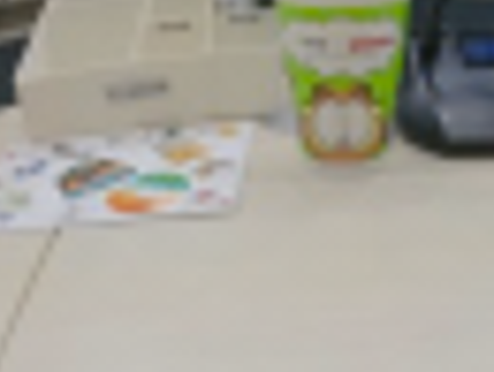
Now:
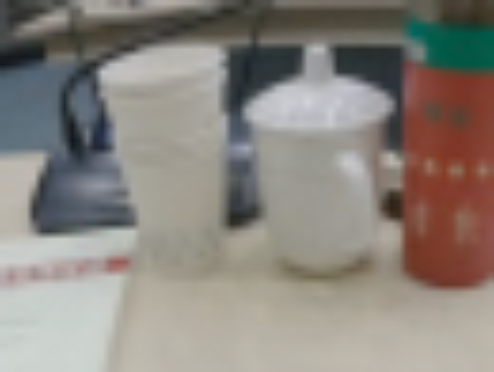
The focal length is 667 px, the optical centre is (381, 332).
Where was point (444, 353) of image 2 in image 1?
out of view
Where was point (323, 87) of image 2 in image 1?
out of view
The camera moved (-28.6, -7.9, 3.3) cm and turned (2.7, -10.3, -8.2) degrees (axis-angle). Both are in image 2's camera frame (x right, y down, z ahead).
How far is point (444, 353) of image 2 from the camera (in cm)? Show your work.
Match in image 1: out of view, so can't triangulate
Estimated depth ≈ 36.9 cm
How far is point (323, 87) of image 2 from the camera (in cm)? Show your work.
Match in image 1: out of view, so can't triangulate
Estimated depth ≈ 38.1 cm
